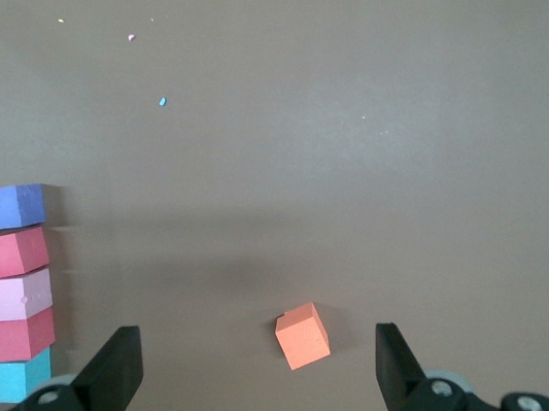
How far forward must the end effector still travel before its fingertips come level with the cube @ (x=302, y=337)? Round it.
About 0.37 metres along the axis.
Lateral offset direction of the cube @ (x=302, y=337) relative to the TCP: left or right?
Looks like right.
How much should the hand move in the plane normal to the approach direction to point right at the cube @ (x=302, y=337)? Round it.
You'd move 0.04 metres to the right and 0.20 metres down.
